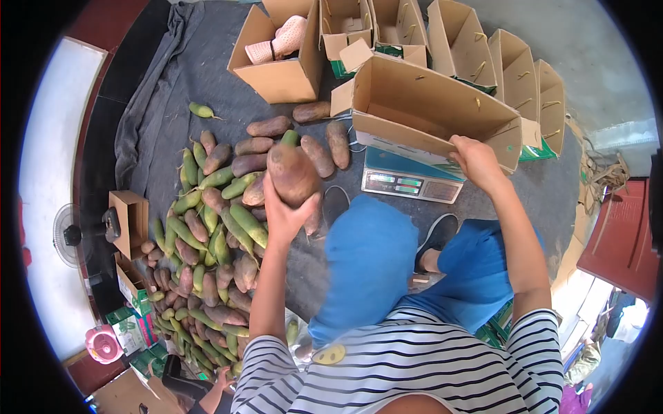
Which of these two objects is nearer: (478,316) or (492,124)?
(478,316)

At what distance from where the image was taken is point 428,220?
716mm

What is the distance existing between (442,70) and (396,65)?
206mm

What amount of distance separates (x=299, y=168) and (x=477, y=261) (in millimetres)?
393

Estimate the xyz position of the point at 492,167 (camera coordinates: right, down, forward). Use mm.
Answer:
(247, -58, 286)

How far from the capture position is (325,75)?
717 millimetres

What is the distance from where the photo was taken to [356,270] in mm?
263

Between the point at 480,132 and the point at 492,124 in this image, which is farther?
the point at 480,132

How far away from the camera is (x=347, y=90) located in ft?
1.184

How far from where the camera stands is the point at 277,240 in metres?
0.347

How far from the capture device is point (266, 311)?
328 mm

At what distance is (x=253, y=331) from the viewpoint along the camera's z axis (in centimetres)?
31.8

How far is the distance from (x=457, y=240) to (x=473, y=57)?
65.2 centimetres

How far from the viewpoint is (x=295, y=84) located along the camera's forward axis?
58.4 cm

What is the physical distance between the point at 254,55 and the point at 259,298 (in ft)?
1.998

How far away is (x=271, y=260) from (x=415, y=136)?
1.111 feet

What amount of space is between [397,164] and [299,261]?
19.20 inches

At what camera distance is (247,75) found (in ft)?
1.656

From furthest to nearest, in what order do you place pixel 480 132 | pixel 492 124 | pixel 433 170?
pixel 433 170 > pixel 480 132 > pixel 492 124

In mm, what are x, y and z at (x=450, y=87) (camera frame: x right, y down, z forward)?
(231, -248, 369)

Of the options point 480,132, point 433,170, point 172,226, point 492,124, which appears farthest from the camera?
point 172,226

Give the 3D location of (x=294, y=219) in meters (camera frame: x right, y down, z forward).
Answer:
(-0.082, 0.028, 0.346)

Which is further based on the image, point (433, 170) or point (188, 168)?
point (188, 168)
